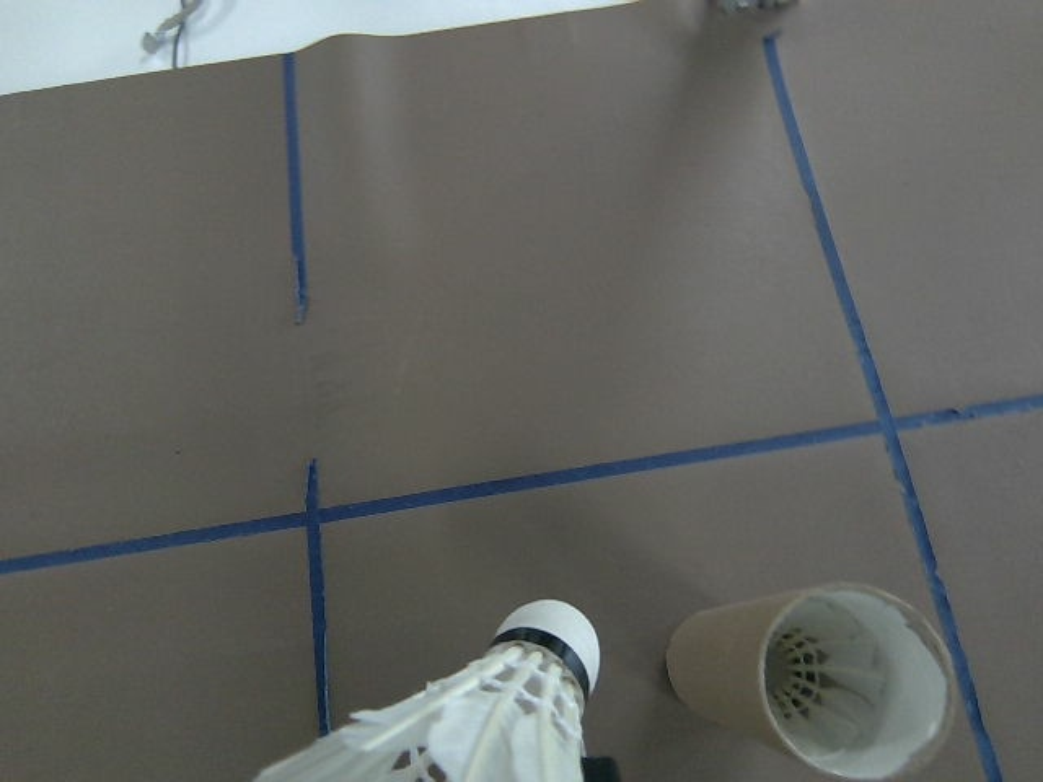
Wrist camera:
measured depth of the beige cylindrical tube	33cm.
